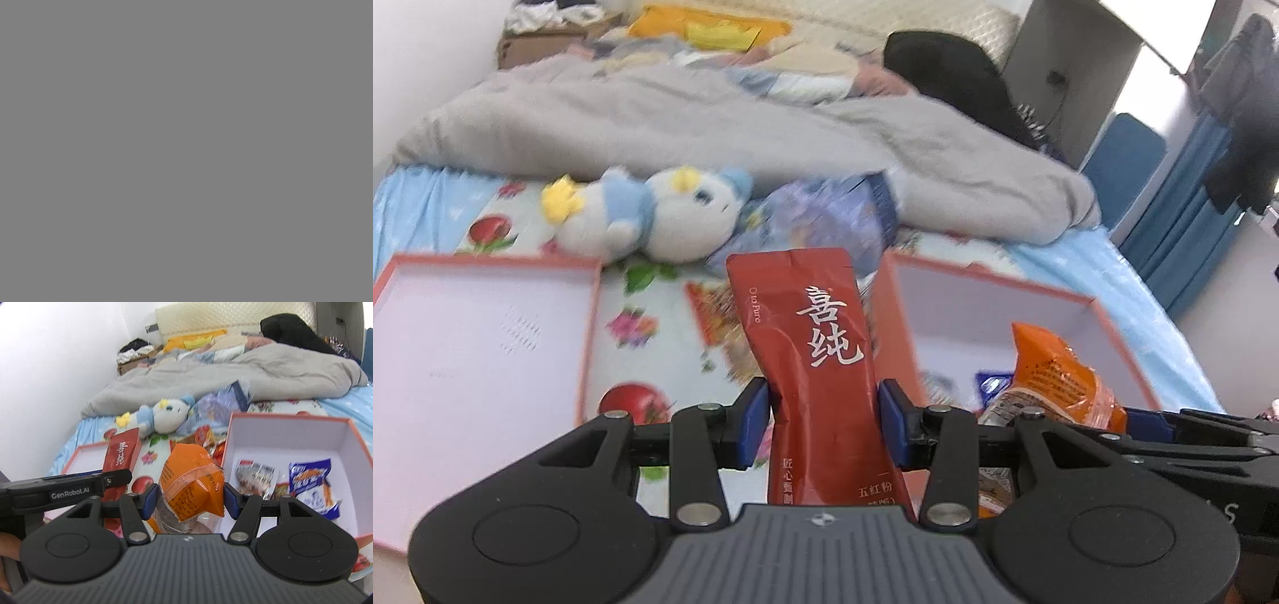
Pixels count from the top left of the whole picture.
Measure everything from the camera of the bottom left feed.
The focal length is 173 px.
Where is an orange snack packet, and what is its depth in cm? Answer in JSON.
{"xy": [191, 478], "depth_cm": 11.7}
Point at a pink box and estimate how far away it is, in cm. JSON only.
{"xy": [303, 423], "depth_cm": 36.4}
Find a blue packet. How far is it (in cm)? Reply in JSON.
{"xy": [312, 483], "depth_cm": 29.2}
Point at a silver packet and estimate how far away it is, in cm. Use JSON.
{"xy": [256, 478], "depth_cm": 35.7}
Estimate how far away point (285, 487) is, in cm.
34.9
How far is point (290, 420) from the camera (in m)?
0.373
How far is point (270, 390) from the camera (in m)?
0.580
